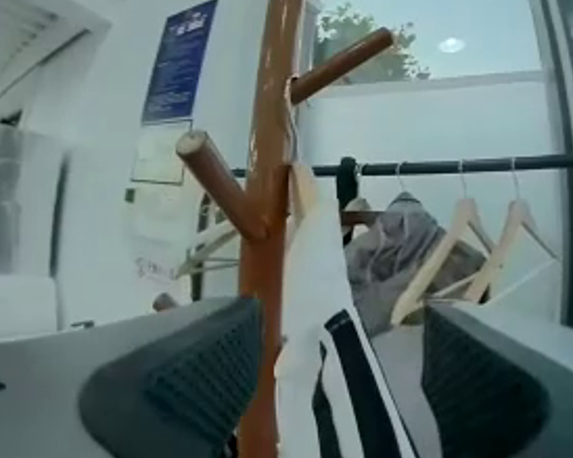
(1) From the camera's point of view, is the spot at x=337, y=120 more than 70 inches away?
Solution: no
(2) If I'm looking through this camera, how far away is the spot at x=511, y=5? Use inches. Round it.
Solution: approx. 29 inches
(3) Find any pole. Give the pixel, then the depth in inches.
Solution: x=266, y=285, 9 inches
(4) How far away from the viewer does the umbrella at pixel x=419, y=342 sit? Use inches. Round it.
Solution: I can't spot any umbrella.
